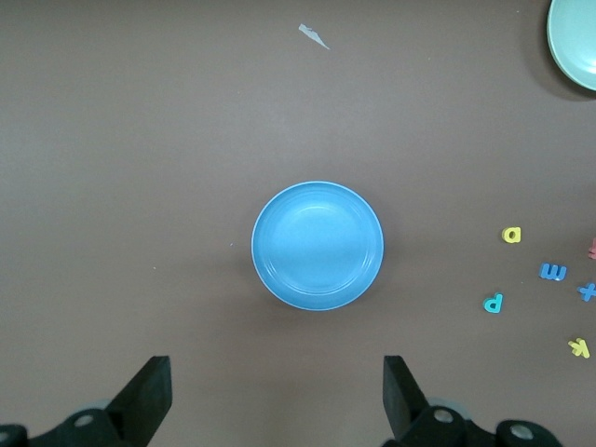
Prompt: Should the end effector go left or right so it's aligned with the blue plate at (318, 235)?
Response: Right.

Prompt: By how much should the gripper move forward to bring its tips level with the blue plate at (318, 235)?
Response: Approximately 393 millimeters.

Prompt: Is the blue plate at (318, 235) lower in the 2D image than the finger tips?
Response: No.

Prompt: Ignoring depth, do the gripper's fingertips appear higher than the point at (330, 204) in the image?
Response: No.

